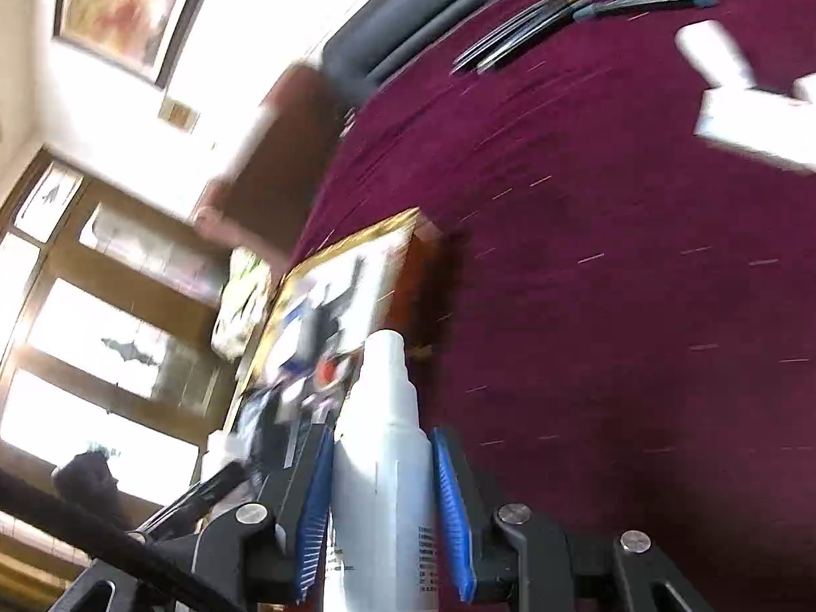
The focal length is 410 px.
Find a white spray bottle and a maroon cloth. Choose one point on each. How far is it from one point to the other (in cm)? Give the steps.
White spray bottle: pixel (384, 495), depth ≈ 9.6 cm
Maroon cloth: pixel (665, 363), depth ≈ 13.8 cm
Gap in the image plane ≈ 12.0 cm
Depth gap = 13.8 - 9.6 = 4.2 cm
Straight-line distance = √(gap in the image plane² + depth gap²) = √(12.0² + 4.2²) = 12.7 cm
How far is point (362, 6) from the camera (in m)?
1.291
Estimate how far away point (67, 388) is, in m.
2.341
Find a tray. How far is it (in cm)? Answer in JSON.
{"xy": [334, 290], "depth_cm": 34.0}
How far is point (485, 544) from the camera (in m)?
0.072
